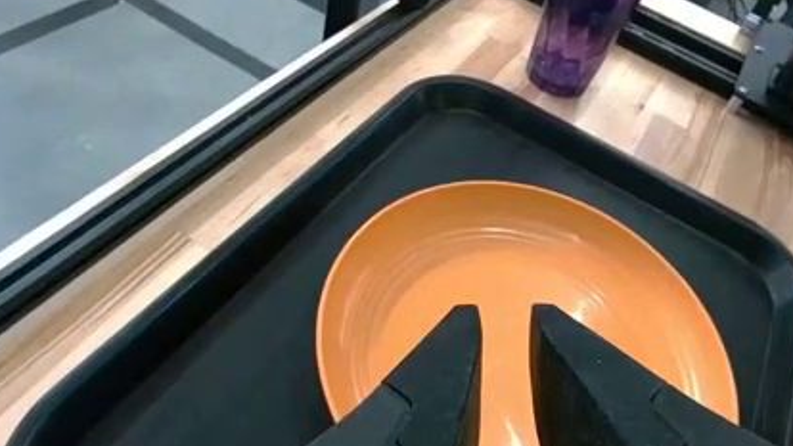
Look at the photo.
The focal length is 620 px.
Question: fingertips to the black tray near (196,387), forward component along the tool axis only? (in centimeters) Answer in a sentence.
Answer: Ignoring sideways offset, the black tray near (196,387) is ahead of the fingertips along the gripper's pointing direction by 18.2 cm.

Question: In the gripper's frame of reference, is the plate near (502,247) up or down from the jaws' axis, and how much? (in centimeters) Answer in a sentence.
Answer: The up/down move of the end effector in its own frame that lines it up with the plate near (502,247) is 10.4 cm down.

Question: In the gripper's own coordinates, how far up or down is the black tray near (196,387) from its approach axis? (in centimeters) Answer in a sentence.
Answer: The up/down offset of the black tray near (196,387) from the tool axis, in the tool frame, is 13.6 cm down.

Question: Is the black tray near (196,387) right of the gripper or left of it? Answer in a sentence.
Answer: Aligning the TCP with the black tray near (196,387) requires a shift to the left.

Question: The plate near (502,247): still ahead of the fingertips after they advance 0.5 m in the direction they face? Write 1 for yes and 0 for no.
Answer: 0

